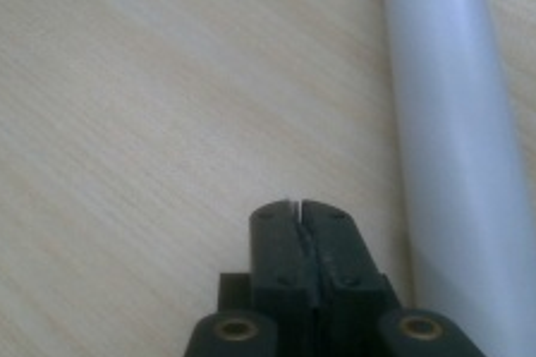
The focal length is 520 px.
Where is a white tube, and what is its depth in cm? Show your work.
Location: (474, 252)
Edges: (402, 161), (514, 137)
Span in the image = sqrt((514 - 402)^2 + (161 - 137)^2) = 115 px
Real span ≈ 2.6 cm
Distance from the camera = focal length * real span / span in the image = 520 * 2.6 / 115 = 11.8 cm
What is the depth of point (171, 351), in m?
0.123
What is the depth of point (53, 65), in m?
0.152
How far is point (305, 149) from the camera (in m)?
0.138
